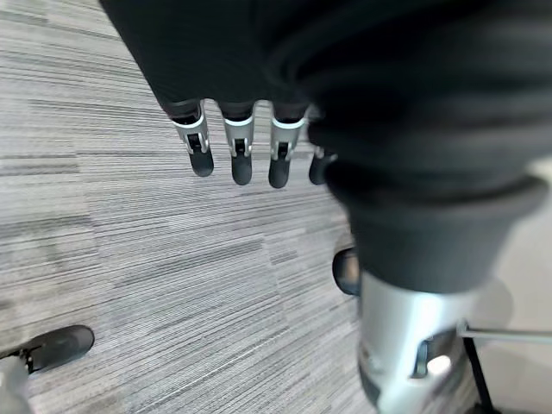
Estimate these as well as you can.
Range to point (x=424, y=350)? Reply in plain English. The depth of point (x=424, y=350) is 7.0 centimetres.
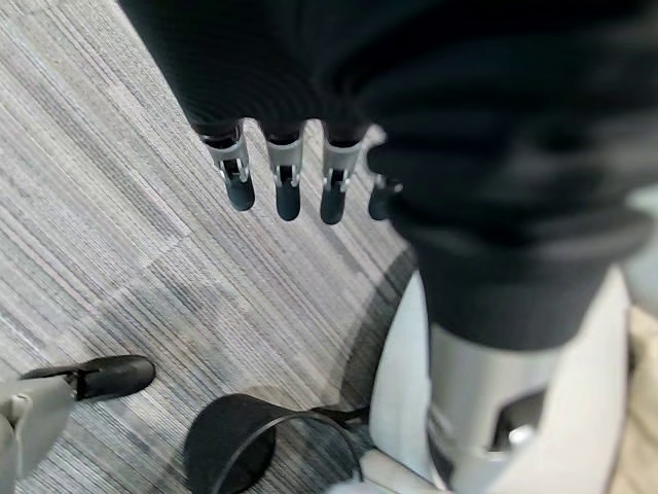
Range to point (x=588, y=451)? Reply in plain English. The depth of point (x=588, y=451) is 43.1 centimetres.
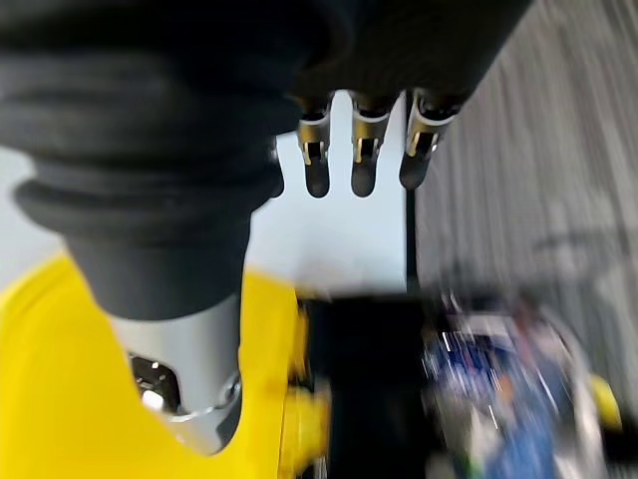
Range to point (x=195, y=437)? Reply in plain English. The depth of point (x=195, y=437) is 7.6 centimetres.
